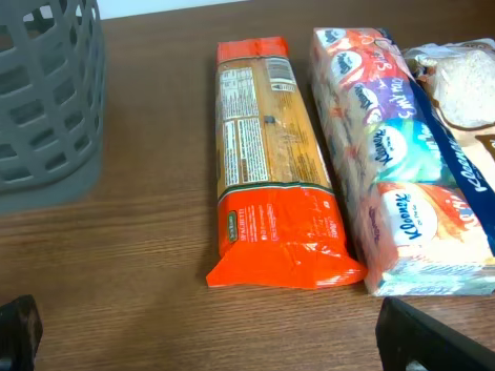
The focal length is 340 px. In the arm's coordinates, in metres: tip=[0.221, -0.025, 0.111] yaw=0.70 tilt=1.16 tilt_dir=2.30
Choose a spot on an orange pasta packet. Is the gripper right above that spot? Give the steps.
Orange pasta packet: pixel (283, 250)
Where the gripper would land: below the picture
Error right in the picture ≈ 0.038 m
Error up in the picture ≈ 0.076 m
Picture right, in the arm's axes = (cos(yaw), sin(yaw)) = (cos(0.70), sin(0.70)) = (0.765, 0.644)
Picture up, in the arm's axes = (-sin(yaw), cos(yaw)) = (-0.644, 0.765)
Move = error right × picture right + error up × picture up = 0.038 × (0.765, 0.644) + 0.076 × (-0.644, 0.765) = (-0.020, 0.083) m
Goal = tip + move = (0.221, -0.025) + (-0.020, 0.083) = (0.201, 0.058) m
Length of the move = √((-0.020)² + 0.083²) = 0.085 m
Lined up (within 0.02 m)? 0.085 ≥ 0.02, so no
